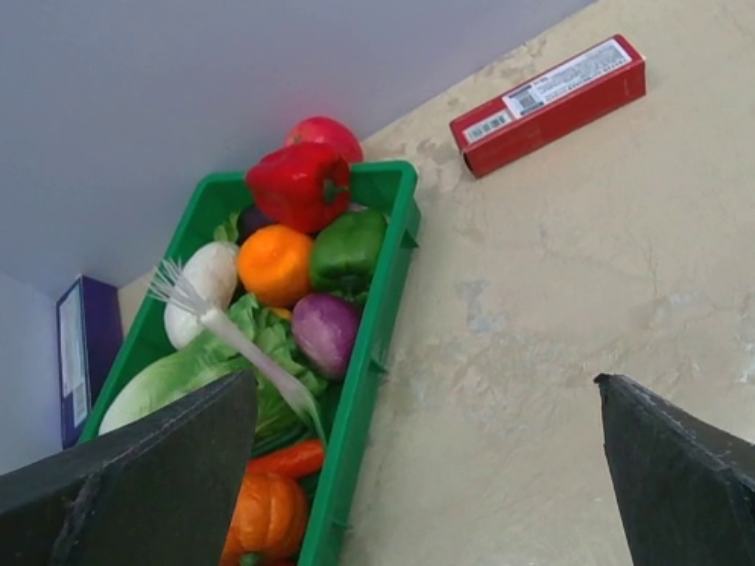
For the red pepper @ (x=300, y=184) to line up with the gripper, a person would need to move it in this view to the right.
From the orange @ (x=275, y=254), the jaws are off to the right as seen in the photo.
